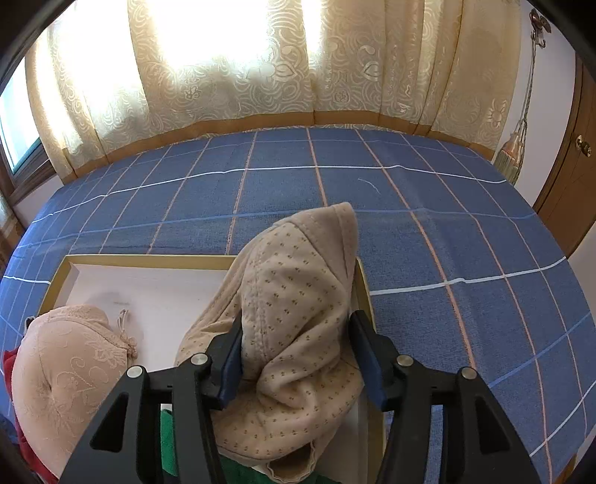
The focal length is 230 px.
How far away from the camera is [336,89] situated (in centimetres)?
30.3

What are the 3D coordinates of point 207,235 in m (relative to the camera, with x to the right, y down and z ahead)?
(-0.089, -0.020, 0.205)

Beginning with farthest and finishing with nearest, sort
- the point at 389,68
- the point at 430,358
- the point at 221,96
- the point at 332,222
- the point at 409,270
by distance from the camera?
the point at 221,96
the point at 389,68
the point at 409,270
the point at 430,358
the point at 332,222

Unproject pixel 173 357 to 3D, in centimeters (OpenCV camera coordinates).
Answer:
(-8.8, 7.0, 12.8)

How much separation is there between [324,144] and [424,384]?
337 mm

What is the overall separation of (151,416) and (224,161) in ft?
1.053

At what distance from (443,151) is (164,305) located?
47.3cm

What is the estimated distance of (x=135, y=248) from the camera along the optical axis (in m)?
0.198

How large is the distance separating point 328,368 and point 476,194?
1.042ft

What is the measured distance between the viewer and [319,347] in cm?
8.6

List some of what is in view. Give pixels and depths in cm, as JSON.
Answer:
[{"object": "shallow tray", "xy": [149, 261], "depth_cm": 17.2}]

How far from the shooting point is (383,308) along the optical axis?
15.5cm

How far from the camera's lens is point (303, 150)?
30.7 cm

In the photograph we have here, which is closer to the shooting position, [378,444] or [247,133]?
[378,444]

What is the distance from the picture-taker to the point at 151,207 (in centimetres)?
24.2

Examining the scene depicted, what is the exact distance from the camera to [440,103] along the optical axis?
296 mm

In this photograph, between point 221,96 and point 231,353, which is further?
point 221,96

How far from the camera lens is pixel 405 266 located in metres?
0.177
